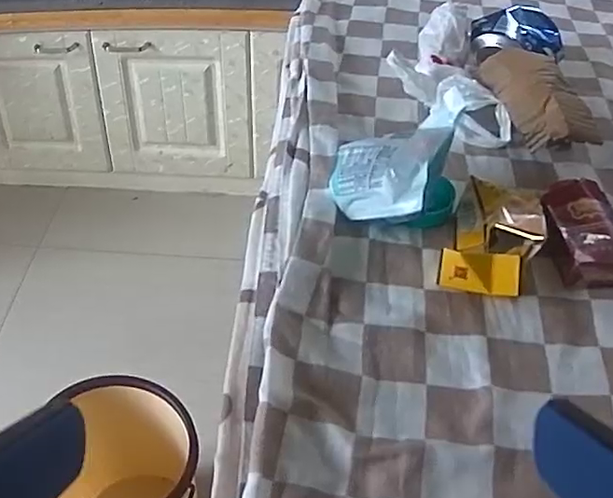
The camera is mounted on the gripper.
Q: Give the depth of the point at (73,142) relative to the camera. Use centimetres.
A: Approx. 154.4 cm
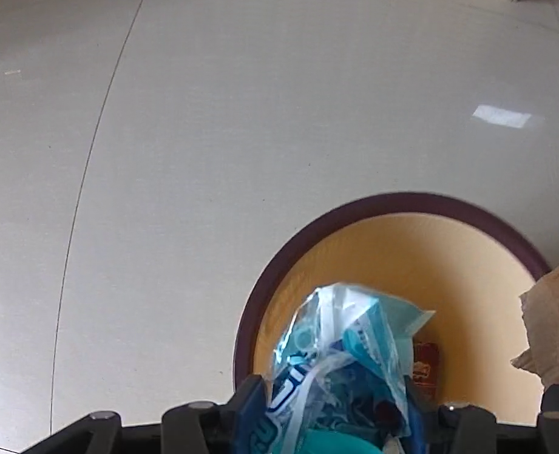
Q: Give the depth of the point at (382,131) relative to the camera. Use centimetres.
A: Approx. 60.1 cm
